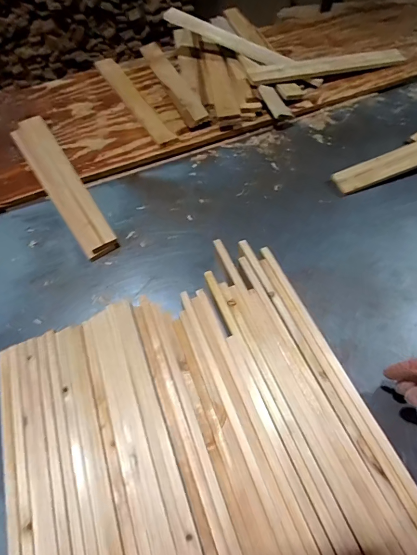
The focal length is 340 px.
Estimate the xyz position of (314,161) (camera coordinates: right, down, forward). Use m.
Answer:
(0.261, -0.285, 0.845)

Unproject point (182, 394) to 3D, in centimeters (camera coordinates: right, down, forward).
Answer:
(-4.0, 18.1, 53.1)

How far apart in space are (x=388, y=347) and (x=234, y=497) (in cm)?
36.1

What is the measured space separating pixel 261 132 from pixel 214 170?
0.190 meters

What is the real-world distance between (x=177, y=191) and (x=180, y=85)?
37.9 cm

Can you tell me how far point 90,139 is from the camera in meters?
0.948

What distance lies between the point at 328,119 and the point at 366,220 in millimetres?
369

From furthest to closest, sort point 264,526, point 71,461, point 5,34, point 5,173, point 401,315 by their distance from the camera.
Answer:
1. point 5,34
2. point 5,173
3. point 401,315
4. point 71,461
5. point 264,526

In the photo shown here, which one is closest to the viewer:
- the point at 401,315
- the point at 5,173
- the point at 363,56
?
the point at 401,315

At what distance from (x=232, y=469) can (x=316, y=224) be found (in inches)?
20.22

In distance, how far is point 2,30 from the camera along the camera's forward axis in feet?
5.408

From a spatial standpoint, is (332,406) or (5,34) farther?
(5,34)

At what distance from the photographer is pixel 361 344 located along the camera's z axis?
0.609 metres

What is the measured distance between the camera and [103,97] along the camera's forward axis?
1.031 metres

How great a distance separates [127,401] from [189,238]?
37.4cm

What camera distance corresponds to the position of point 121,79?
1059 millimetres

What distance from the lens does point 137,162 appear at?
887mm

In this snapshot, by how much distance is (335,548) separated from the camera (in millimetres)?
417

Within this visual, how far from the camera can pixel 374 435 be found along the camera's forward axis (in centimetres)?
48.0

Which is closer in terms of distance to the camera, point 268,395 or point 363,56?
point 268,395

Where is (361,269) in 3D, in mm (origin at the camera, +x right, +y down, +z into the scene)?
(306, -16, 687)

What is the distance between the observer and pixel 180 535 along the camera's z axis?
0.437 meters

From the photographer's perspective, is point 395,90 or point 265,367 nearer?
point 265,367
